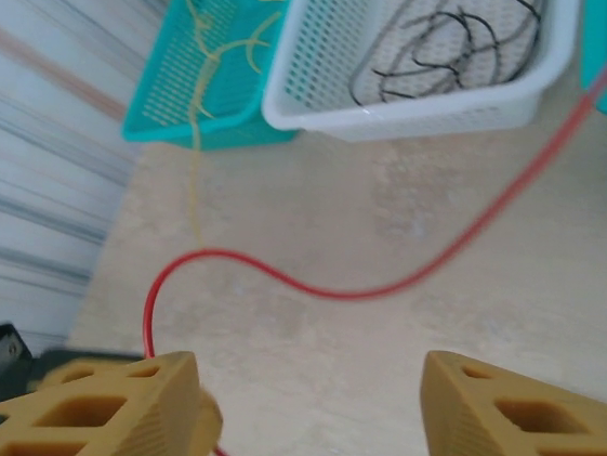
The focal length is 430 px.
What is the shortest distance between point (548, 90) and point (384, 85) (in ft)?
0.54

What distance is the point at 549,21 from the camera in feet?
1.10

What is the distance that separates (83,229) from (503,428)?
0.80m

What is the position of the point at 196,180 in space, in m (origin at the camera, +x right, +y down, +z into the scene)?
(-0.157, -0.070, 0.623)

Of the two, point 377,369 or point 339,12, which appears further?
point 339,12

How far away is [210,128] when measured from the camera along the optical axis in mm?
460

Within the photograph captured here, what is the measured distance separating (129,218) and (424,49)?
51.2 centimetres

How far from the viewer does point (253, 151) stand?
572 millimetres

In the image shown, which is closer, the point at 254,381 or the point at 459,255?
the point at 459,255

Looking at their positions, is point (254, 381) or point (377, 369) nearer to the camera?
point (377, 369)

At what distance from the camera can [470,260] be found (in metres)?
0.36

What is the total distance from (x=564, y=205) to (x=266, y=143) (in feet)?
1.14

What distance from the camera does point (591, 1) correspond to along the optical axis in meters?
0.26

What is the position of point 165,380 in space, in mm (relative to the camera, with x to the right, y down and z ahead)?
(-25, 28, 78)

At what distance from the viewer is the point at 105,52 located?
0.75 meters

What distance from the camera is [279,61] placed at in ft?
1.41

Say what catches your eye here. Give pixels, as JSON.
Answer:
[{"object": "red cable", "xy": [321, 290]}]

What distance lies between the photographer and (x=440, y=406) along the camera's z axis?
8.4 centimetres
